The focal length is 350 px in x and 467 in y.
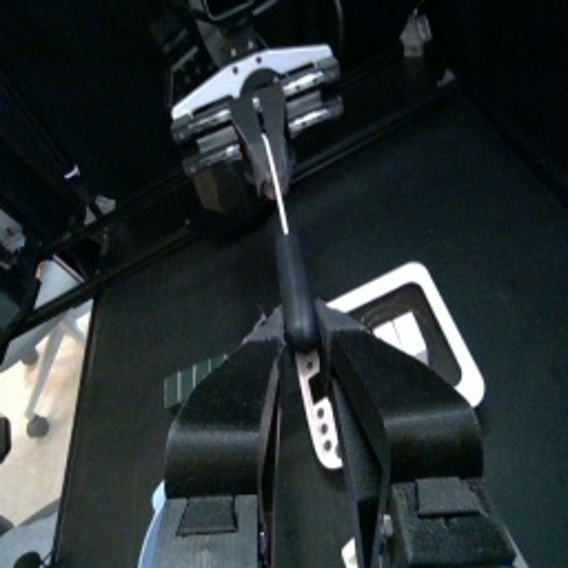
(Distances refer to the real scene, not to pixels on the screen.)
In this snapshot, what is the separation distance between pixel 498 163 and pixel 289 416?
0.453 metres

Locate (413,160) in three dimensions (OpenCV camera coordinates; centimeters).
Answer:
(23.7, -16.9, 63.3)

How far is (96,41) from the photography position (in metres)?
0.648

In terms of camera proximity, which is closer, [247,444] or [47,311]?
[247,444]

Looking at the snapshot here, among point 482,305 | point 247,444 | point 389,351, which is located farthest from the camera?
point 482,305

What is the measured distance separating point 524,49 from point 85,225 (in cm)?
90.1

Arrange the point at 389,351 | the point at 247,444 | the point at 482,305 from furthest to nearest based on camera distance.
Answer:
the point at 482,305, the point at 389,351, the point at 247,444

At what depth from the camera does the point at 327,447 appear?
0.384m

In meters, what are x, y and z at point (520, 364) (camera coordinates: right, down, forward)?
(0.261, 0.067, 0.381)

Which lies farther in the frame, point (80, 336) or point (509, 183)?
point (80, 336)

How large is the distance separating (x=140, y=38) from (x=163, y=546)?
29.41 inches

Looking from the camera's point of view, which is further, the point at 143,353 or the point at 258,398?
the point at 143,353

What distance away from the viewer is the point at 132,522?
0.420 meters

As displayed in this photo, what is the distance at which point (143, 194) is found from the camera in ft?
2.705

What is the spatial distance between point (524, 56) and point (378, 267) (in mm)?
297

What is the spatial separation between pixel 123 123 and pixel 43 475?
20.53 inches

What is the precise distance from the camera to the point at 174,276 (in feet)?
2.190

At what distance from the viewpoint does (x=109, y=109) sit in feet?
2.354

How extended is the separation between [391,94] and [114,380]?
2.285 feet

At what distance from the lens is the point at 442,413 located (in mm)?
74

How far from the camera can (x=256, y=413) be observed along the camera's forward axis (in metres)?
0.079

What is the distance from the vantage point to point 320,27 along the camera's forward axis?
0.701m

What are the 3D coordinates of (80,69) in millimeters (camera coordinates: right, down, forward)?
(-394, -313, 670)
